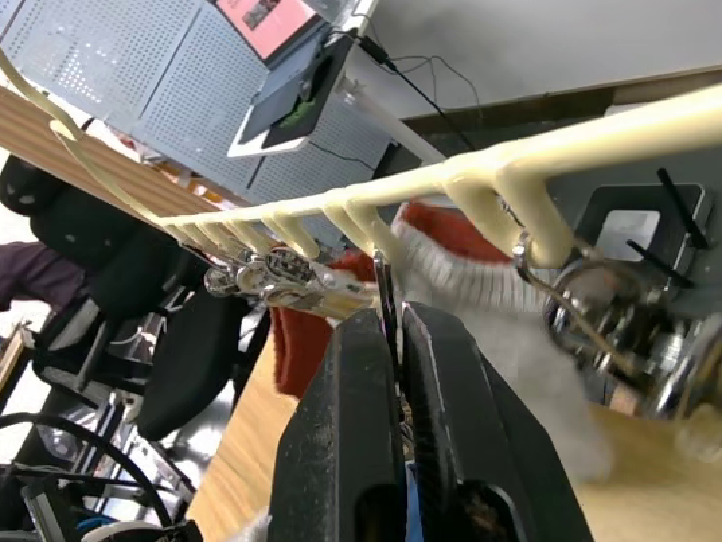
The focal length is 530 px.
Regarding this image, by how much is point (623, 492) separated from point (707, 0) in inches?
37.19

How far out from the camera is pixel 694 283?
93.1 centimetres

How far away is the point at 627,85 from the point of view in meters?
1.137

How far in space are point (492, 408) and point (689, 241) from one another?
40.01 inches

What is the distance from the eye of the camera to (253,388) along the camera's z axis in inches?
26.47

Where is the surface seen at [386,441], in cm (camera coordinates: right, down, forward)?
(0.3, 2.1, 6.4)

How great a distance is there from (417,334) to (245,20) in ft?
4.664

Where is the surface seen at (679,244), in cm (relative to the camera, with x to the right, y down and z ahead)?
(55.4, -4.6, 92.2)

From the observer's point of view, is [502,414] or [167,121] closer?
[502,414]

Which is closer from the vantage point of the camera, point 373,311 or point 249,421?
point 373,311

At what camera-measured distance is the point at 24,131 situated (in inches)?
16.48

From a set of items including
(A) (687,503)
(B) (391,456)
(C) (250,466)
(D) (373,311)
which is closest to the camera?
(B) (391,456)

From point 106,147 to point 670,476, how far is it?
47.2cm

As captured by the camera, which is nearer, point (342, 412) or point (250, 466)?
point (342, 412)

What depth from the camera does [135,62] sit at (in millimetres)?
1462

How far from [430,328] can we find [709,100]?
0.049 metres

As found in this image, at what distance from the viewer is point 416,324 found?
0.089 meters

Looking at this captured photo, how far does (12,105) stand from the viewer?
1.376ft

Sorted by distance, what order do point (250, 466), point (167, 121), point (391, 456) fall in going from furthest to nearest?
point (167, 121) > point (250, 466) > point (391, 456)

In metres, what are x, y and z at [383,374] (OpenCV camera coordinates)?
(0.003, 0.015, 0.074)

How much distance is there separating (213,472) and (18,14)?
133.6 cm

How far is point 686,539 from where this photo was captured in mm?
256

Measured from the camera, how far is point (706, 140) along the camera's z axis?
0.069 metres
